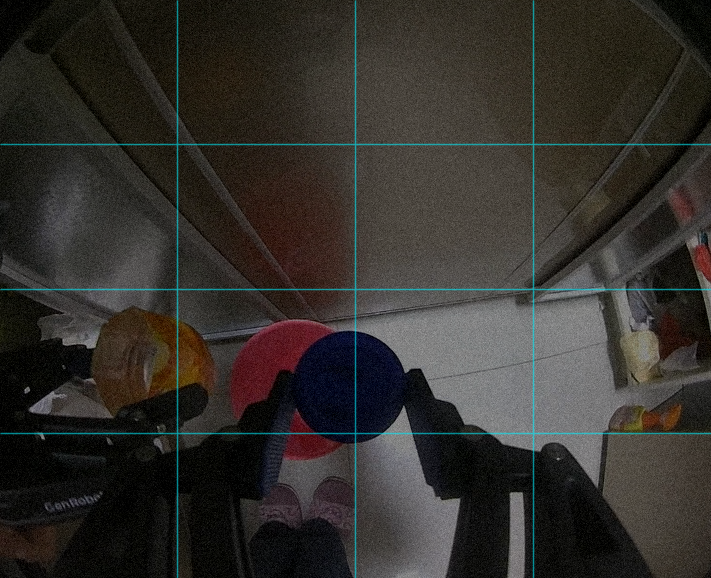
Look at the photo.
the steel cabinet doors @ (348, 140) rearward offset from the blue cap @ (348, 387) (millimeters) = 89
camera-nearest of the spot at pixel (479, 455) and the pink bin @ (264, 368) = spot at pixel (479, 455)
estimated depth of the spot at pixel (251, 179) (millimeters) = 208
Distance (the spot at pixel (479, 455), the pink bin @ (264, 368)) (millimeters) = 484
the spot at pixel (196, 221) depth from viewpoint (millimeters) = 246
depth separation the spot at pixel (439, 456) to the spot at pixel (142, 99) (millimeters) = 46
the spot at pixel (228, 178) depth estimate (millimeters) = 201
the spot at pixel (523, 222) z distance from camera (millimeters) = 313
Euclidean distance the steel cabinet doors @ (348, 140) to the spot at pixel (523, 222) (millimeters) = 247
